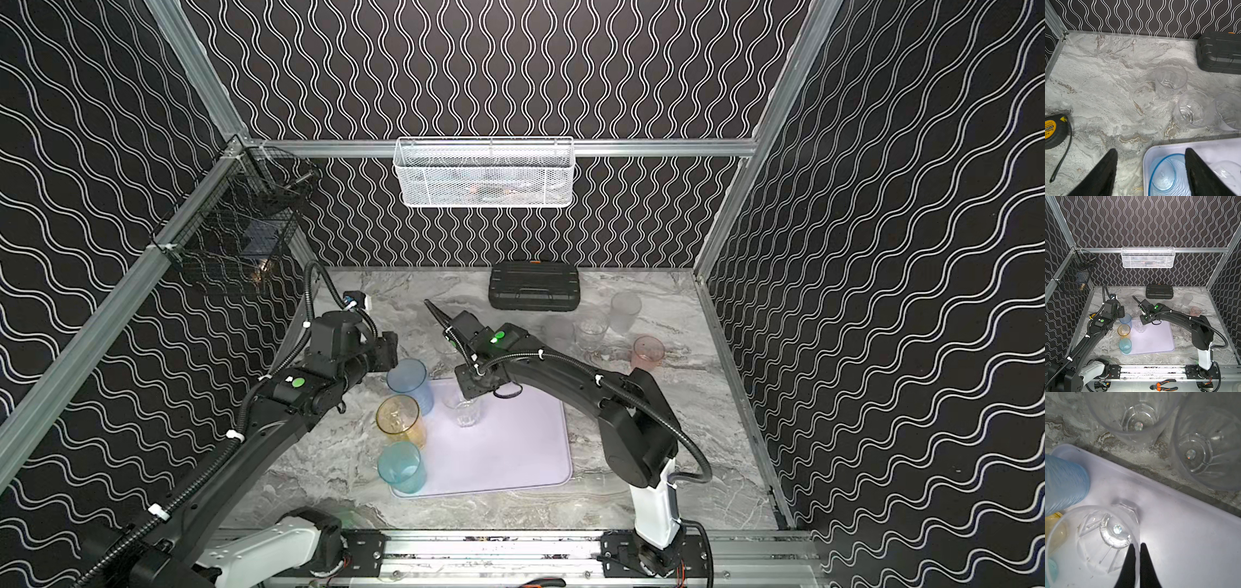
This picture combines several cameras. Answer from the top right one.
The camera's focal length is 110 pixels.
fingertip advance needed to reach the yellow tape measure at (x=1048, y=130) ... 0.123 metres
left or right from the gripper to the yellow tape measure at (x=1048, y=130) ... left
